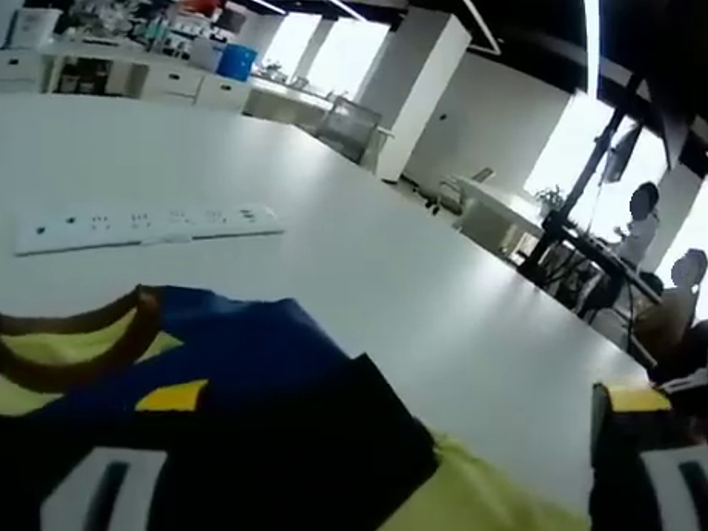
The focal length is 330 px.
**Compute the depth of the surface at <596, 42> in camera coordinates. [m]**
About 1.808 m

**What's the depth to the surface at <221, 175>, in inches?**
About 16.5 in

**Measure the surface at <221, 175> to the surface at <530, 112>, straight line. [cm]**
About 499.9 cm

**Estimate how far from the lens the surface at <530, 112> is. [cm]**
About 394.1 cm

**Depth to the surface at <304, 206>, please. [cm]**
About 44.3 cm

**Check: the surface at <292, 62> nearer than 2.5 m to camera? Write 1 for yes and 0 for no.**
0

